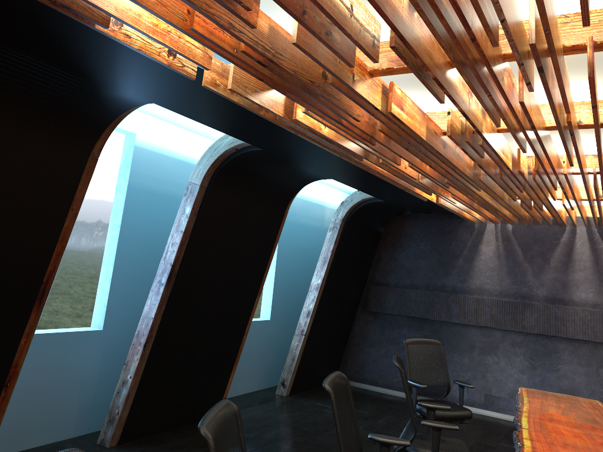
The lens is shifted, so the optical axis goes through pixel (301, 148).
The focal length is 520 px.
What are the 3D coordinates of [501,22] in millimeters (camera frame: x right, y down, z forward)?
(774, -490, 1999)

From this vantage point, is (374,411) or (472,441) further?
(374,411)

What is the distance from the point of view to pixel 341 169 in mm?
5775

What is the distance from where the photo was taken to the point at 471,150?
4135 millimetres

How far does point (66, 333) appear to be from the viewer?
17.4 ft

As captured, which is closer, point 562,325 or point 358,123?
point 358,123

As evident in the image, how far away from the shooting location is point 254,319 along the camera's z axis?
8269 millimetres

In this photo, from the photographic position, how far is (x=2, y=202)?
12.2 feet

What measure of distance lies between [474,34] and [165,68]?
189 centimetres

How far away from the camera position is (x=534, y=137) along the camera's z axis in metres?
3.75

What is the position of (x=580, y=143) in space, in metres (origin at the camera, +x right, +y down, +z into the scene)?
(2.11, -0.04, 3.91)

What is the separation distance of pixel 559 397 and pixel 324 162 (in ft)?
11.9

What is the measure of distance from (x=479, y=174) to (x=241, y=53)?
3.24m

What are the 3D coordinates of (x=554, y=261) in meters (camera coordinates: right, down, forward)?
(3.88, 1.74, 7.93)

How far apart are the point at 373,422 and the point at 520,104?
5.64 metres

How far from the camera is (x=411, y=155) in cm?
457

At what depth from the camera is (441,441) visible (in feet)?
14.6

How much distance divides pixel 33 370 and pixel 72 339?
17.7 inches

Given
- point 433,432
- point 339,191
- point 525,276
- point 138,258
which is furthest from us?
point 339,191

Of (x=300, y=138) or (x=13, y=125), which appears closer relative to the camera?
(x=13, y=125)

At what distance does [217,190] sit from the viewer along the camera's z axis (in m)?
5.54

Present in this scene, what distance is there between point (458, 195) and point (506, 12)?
4.47m

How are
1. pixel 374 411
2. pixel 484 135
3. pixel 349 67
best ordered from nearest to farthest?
pixel 349 67
pixel 484 135
pixel 374 411
